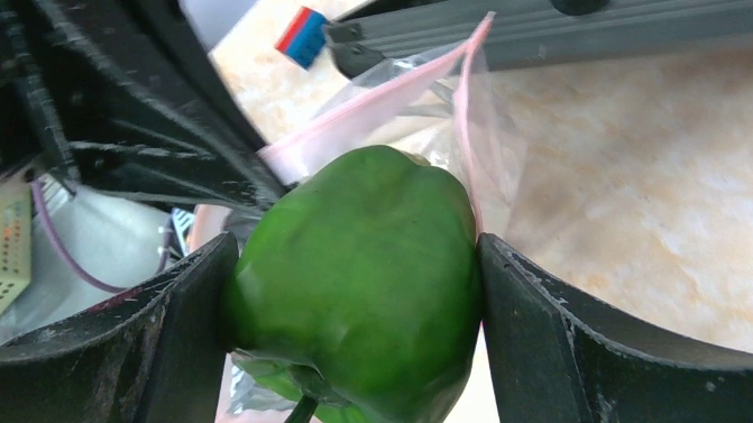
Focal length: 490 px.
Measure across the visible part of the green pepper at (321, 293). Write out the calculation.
Real size ~ 6.7 cm
Edges: (223, 293), (480, 293)
Apparent size = 480 - 223 = 257 px
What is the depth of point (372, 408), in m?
0.113
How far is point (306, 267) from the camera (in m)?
0.118
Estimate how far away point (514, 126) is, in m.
0.423
